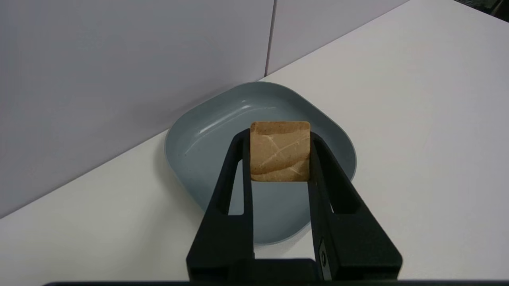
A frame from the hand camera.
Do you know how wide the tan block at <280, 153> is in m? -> 0.026 metres
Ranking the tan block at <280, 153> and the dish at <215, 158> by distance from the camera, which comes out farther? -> the dish
